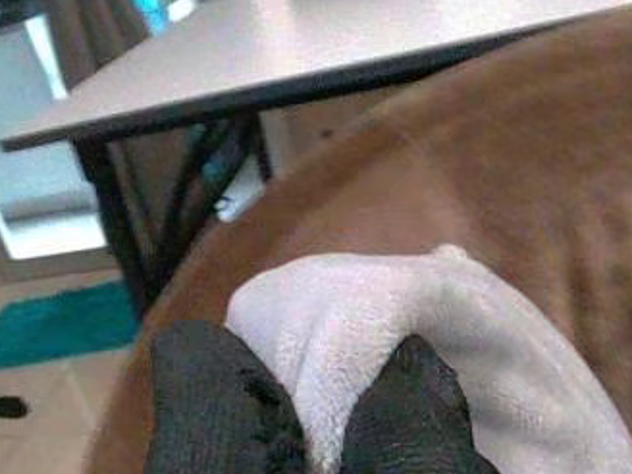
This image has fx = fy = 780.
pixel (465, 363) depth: 0.10 meters
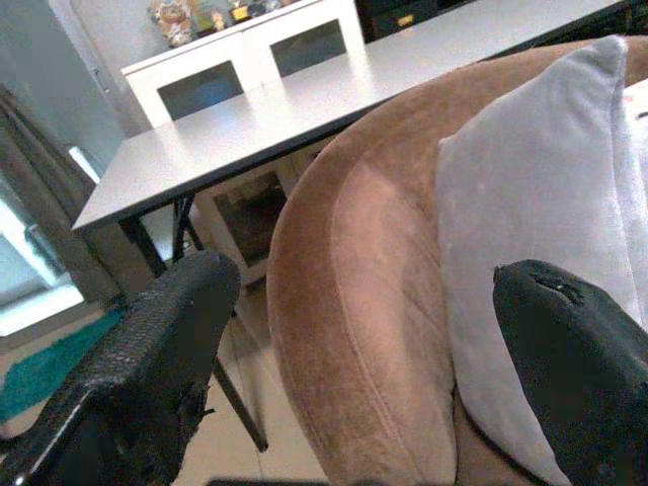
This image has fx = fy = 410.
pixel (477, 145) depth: 0.44 meters
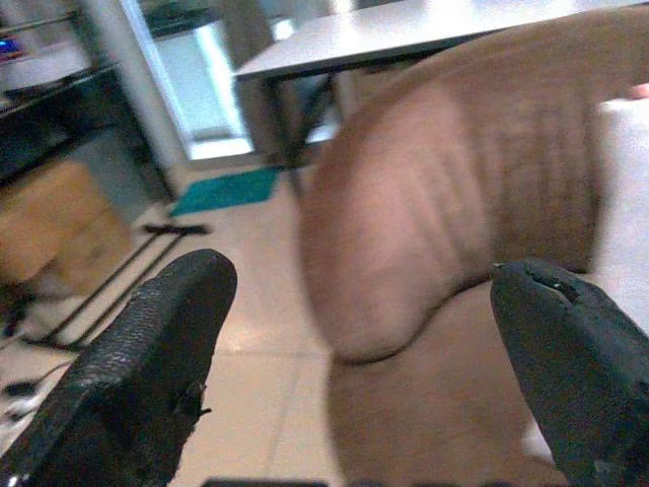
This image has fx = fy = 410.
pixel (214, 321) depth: 0.09 meters
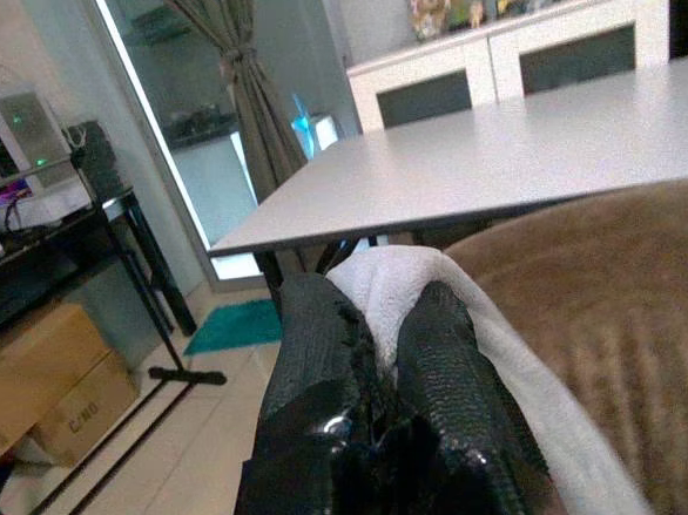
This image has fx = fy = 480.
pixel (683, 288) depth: 0.45 meters
